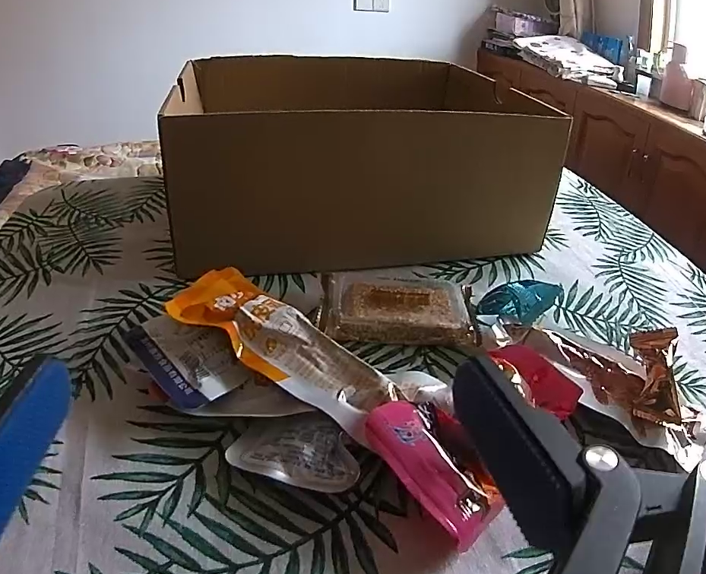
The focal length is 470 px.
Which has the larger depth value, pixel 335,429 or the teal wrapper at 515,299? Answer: the teal wrapper at 515,299
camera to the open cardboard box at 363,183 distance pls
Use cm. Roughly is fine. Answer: about 31 cm
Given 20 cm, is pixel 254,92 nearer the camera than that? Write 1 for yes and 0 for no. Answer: 0
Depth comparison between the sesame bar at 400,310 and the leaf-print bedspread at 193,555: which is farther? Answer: the sesame bar
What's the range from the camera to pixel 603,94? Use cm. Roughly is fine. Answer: about 143 cm
